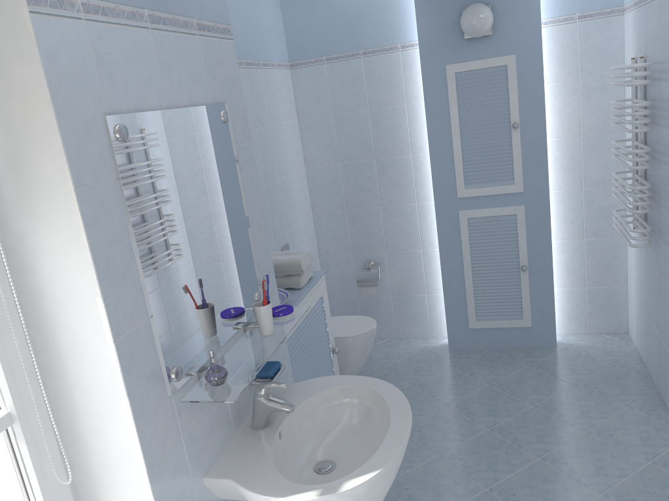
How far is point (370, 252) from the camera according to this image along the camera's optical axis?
164 inches

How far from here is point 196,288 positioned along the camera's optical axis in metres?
1.58

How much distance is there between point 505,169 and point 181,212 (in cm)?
253

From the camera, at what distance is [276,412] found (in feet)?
6.00

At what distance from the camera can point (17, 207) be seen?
121 centimetres

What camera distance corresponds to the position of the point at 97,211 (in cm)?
122

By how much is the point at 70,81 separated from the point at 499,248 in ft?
9.90

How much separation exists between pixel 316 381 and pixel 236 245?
0.55m

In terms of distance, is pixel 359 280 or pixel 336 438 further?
pixel 359 280

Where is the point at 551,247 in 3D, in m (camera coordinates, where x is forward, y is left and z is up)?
(3.63, -1.36, 0.02)

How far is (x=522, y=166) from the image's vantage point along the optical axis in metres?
3.54

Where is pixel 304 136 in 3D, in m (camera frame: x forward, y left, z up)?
(4.04, 0.21, 0.80)

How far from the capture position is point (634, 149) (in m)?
3.25

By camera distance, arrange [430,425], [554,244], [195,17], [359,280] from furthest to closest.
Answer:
[359,280] > [554,244] > [430,425] > [195,17]

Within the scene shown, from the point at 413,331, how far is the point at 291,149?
1.58m

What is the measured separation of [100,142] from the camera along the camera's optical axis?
1.24m

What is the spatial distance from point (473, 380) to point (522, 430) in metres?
0.59

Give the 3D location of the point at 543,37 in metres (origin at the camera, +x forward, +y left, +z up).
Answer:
(3.49, -1.26, 1.28)

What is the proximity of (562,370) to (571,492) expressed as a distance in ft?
3.69

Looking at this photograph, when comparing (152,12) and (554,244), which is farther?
(554,244)

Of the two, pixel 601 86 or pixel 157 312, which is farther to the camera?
pixel 601 86

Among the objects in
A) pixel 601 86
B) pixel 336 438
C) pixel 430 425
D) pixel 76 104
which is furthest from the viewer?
pixel 601 86

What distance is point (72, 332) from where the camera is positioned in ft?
4.14
